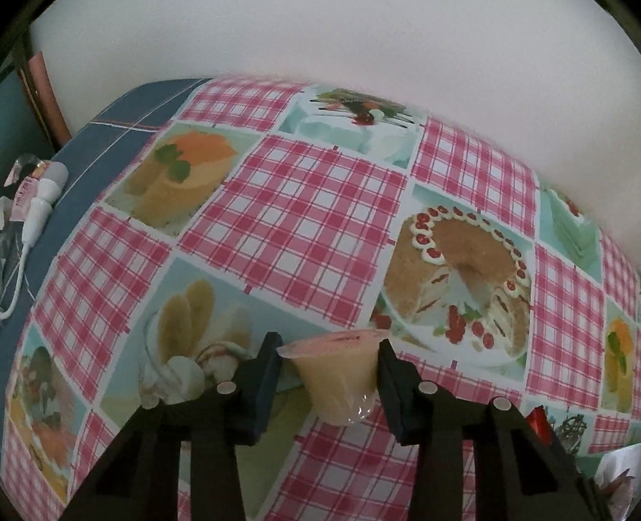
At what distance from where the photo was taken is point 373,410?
0.366ft

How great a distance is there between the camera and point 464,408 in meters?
0.07

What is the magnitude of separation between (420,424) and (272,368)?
0.06 m

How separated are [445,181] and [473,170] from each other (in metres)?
0.04

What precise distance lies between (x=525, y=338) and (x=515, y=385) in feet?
0.11

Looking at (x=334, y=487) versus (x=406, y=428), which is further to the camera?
(x=334, y=487)

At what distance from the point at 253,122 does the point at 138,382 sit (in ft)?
0.73

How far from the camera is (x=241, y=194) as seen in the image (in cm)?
17.4

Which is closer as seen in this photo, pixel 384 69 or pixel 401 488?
pixel 401 488

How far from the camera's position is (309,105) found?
0.21 meters

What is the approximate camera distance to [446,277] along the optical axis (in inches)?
5.82

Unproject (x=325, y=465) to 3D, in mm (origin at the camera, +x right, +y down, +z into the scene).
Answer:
(2, 99, 97)

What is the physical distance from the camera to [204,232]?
0.16 m

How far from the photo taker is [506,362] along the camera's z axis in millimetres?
121

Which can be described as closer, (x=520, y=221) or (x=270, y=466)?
(x=270, y=466)

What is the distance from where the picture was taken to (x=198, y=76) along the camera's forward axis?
0.31 meters

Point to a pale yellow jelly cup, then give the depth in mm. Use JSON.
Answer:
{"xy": [338, 376], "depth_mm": 92}

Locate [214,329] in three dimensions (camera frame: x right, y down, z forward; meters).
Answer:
(-0.058, 0.037, 0.128)
